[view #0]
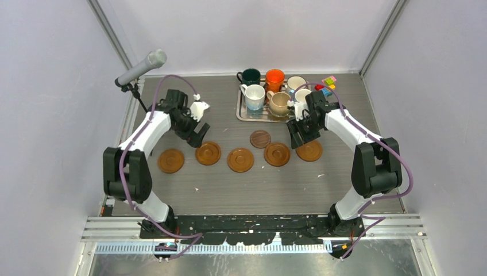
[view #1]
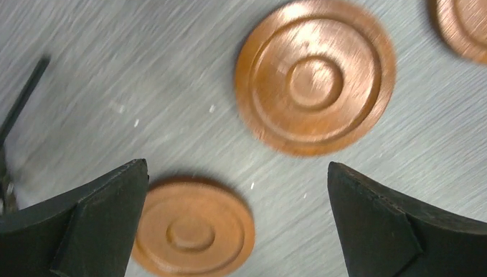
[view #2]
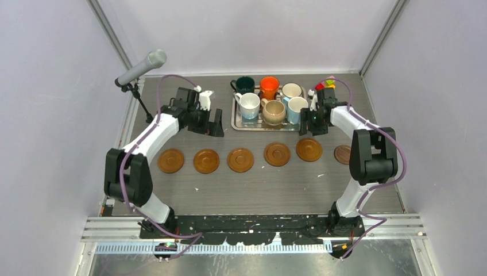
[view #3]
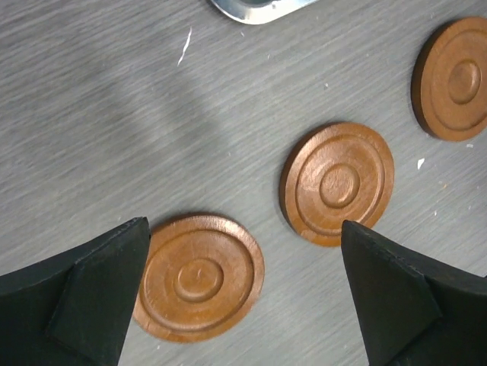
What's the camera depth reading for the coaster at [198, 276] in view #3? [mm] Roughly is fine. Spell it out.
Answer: Two hundred sixty-two millimetres
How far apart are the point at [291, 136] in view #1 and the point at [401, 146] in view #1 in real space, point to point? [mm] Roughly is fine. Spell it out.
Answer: Ninety-two millimetres
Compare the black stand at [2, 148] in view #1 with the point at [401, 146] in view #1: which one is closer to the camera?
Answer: The black stand at [2, 148] in view #1
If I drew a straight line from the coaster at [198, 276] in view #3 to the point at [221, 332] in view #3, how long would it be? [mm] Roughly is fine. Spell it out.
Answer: Fifty-six millimetres
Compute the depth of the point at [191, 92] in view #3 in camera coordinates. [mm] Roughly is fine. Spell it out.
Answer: Two hundred thirty-two millimetres
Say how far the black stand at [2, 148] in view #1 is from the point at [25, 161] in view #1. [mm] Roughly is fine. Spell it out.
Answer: Thirty-five millimetres
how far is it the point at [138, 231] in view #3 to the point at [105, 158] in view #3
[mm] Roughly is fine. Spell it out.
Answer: One hundred six millimetres
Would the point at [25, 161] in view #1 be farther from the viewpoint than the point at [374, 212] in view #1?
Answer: Yes
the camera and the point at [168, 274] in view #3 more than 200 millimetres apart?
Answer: Yes
